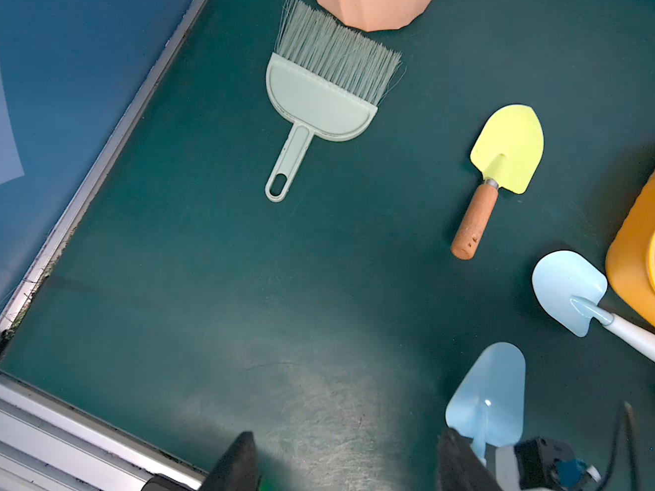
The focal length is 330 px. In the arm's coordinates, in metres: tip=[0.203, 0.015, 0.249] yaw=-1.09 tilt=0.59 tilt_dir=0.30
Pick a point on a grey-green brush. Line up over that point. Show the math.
Grey-green brush: at (326, 82)
Where the gripper would land: (318, 320)
Offset right in the image ~ 0.006 m
Offset up in the image ~ 0.227 m
Image right, in the arm's axes = (cos(yaw), sin(yaw)) = (cos(-1.09), sin(-1.09)) = (0.462, -0.887)
Image up, in the arm's axes = (-sin(yaw), cos(yaw)) = (0.887, 0.462)
Move = offset right * image right + offset up * image up = 0.006 * (0.462, -0.887) + 0.227 * (0.887, 0.462) = (0.204, 0.100) m
Goal = tip + move = (0.203, 0.015) + (0.204, 0.100) = (0.407, 0.115) m
Distance to move = sqrt(0.204**2 + 0.100**2) = 0.227 m
Lined up to begin with (within 0.02 m)? 0.227 >= 0.02, so no
